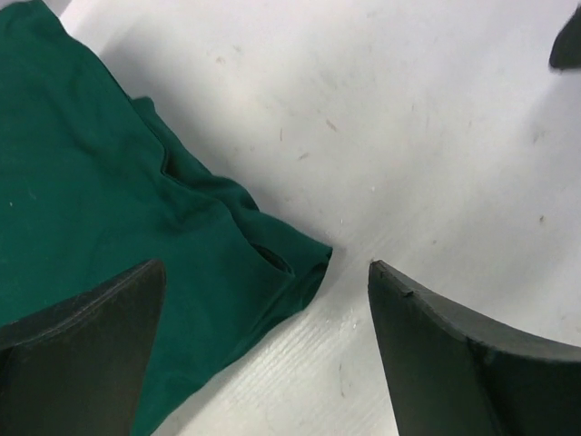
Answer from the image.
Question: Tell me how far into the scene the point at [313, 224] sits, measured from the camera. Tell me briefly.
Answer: 27.9 cm or so.

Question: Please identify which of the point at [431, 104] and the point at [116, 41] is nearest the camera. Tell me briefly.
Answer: It looks like the point at [431, 104] is nearer.

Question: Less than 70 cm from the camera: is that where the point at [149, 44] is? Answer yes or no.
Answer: yes

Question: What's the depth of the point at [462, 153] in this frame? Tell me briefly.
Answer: About 25.8 cm.

